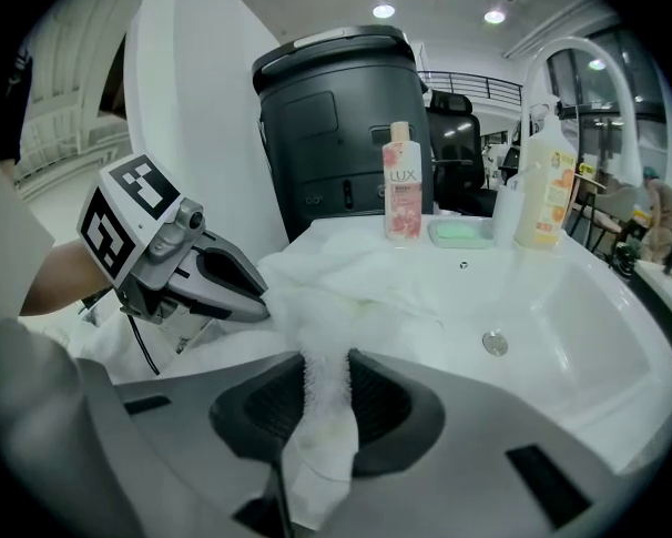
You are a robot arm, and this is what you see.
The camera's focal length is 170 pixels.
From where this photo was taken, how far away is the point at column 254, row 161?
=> 376 millimetres
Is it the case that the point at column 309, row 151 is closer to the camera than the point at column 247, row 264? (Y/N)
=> N
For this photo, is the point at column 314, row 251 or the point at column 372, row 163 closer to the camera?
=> The point at column 314, row 251
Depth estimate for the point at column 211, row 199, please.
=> 280 millimetres
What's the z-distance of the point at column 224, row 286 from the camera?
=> 136 millimetres
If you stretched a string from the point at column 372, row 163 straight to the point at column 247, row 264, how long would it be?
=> 431 millimetres
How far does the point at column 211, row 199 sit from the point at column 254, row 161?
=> 179 millimetres
